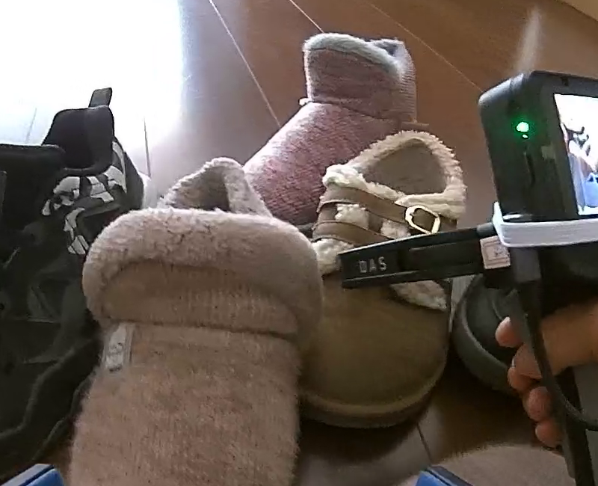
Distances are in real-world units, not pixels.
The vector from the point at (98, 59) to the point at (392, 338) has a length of 69 centimetres.
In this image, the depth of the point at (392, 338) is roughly 31 centimetres.
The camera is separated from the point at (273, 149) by 44 centimetres.
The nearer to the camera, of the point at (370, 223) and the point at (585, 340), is the point at (585, 340).
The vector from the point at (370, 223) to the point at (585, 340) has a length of 19 centimetres.
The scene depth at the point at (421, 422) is 32 centimetres.
